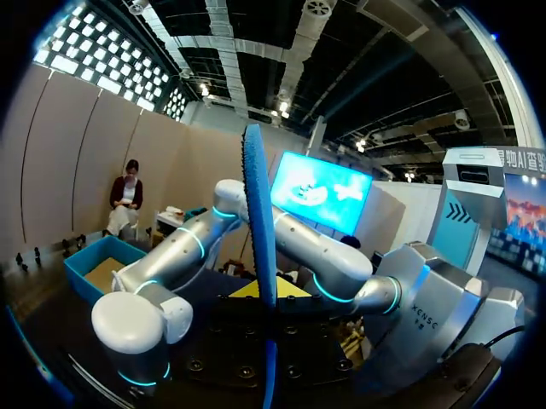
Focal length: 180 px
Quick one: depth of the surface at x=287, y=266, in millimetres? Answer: The range from the camera to the surface at x=287, y=266 is 2226 millimetres.
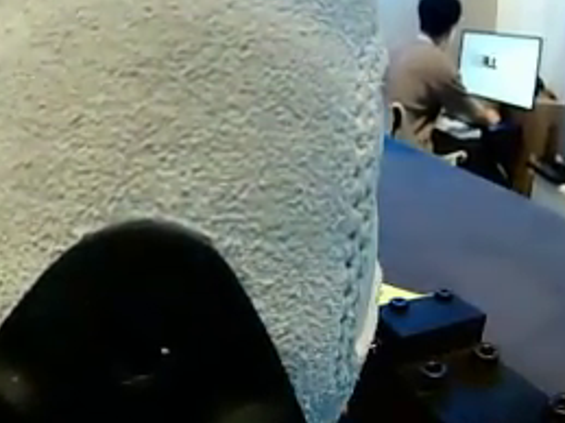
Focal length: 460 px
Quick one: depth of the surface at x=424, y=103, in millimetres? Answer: The range from the camera to the surface at x=424, y=103 is 1968 millimetres.
